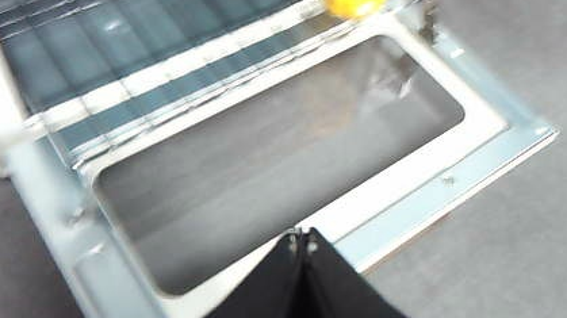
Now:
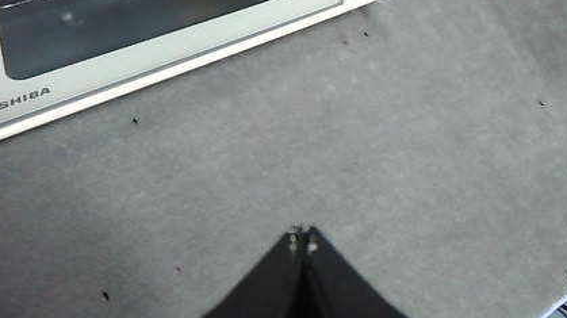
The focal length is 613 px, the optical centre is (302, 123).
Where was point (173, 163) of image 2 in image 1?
[226, 168]
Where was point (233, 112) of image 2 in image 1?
[285, 111]
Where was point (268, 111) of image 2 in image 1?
[322, 107]
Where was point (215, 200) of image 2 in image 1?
[272, 205]
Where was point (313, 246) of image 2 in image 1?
on the gripper
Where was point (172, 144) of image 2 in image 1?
[224, 148]
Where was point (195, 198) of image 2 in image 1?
[250, 203]
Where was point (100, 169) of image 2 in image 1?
[153, 180]
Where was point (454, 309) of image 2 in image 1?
[539, 309]
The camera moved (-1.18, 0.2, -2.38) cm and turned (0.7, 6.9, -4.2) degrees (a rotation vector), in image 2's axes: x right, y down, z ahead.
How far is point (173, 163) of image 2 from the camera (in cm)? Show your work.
Match in image 1: (226, 168)
Lens distortion: small
With the camera's turn undone = (226, 168) rotated by (-0.7, -6.9, 4.2) degrees = (146, 168)
Shift in x = 146 − 173 = -27 px
Pixels from centre = 146 − 302 = -156 px
Depth = (focal length × move right − pixels from centre × move ahead) ÷ shift = (613 × (-1.18) − (-156) × (-2.38)) ÷ (-27) = (-723.34 − 371.28) ÷ (-27) = -1094.62 ÷ (-27) = 40.5 cm
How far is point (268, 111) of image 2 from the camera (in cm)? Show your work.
Match in image 1: (322, 107)
Lens distortion: small
With the camera's turn undone = (322, 107) rotated by (-0.7, -6.9, 4.2) degrees = (249, 113)
Shift in x = 249 − 268 = -19 px
Pixels from centre = 249 − 302 = -53 px
Depth = (focal length × move right − pixels from centre × move ahead) ÷ shift = (613 × (-1.18) − (-53) × (-2.38)) ÷ (-19) = (-723.34 − 126.14) ÷ (-19) = -849.48 ÷ (-19) = 44.7 cm
